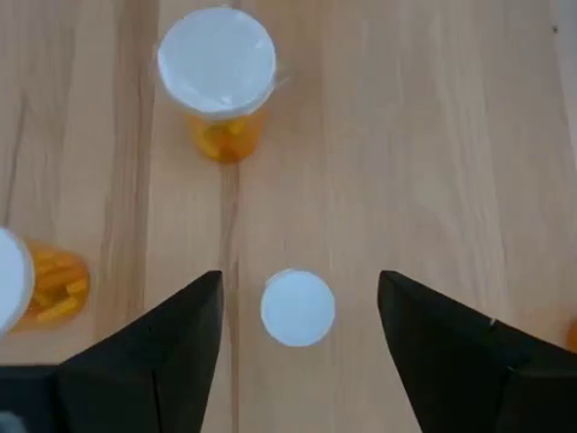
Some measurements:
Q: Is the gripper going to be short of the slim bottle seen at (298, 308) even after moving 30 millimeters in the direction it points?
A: No
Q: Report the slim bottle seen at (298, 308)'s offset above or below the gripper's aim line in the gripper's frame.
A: 21 millimeters down
